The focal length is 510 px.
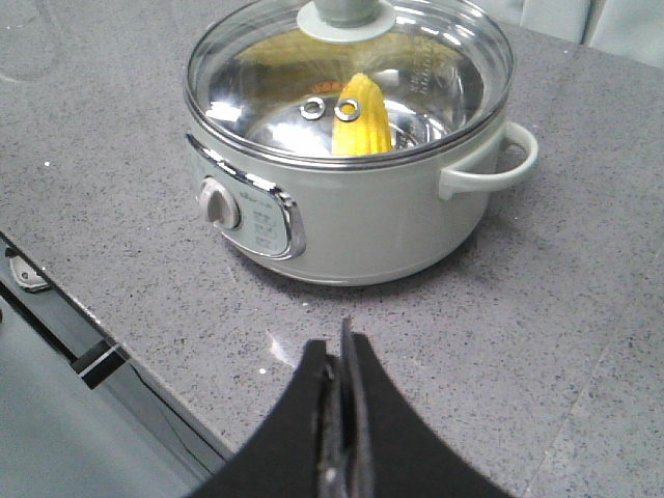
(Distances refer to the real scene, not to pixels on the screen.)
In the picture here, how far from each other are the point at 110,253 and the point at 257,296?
0.14 m

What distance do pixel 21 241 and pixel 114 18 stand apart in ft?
1.45

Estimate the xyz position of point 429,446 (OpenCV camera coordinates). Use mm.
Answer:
(14, 29, 72)

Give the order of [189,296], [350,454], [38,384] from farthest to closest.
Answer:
1. [38,384]
2. [189,296]
3. [350,454]

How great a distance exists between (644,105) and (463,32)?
285mm

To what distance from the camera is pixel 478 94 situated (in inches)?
14.06

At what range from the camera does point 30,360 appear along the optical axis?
3.816 feet

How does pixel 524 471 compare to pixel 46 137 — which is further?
pixel 46 137

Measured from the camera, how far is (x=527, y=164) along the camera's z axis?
0.32 metres

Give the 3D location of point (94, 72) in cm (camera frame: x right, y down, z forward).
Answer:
(-29.5, -20.8, 65.1)

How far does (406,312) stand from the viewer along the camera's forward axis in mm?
392

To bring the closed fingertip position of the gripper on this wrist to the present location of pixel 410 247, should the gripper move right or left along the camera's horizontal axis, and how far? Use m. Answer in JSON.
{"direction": "right", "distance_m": 0.054}

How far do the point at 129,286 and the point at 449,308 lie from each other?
25.7 centimetres

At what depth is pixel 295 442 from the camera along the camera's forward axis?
7.4 centimetres

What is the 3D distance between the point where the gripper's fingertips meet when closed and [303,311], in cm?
28.0

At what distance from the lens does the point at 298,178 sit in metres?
0.31

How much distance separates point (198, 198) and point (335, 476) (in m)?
0.32

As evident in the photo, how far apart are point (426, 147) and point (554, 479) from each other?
212 millimetres

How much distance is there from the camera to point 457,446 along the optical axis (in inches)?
12.71

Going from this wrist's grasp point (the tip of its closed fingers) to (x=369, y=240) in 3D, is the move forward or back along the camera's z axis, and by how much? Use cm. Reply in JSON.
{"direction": "forward", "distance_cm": 22.6}

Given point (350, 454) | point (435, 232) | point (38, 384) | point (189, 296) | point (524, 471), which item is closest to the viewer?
point (350, 454)

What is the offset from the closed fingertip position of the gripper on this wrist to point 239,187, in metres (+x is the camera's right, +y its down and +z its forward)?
(-0.061, -0.064, 0.216)

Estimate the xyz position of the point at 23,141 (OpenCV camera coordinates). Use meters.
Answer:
(-0.329, -0.103, 0.556)

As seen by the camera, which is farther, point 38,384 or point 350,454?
point 38,384

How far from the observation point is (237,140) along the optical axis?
32.1 cm

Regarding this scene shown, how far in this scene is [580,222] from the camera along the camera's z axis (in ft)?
1.48

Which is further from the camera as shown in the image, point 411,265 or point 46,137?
point 46,137
